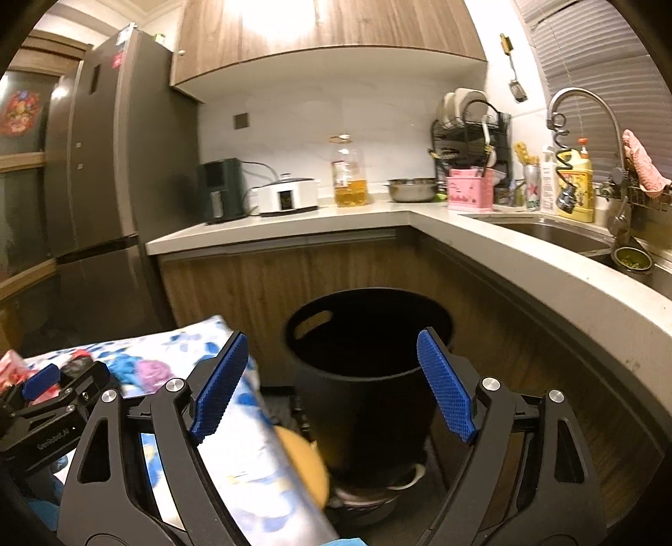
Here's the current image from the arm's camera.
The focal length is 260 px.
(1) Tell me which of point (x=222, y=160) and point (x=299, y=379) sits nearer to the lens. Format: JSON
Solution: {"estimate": "point (x=299, y=379)"}
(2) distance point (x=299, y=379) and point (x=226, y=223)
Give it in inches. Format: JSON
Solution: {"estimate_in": 35.8}
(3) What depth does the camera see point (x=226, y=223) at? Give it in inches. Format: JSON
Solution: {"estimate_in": 39.8}
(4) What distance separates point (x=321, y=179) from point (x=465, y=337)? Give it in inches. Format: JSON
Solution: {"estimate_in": 41.8}
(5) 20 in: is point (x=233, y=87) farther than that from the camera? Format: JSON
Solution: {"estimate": true}
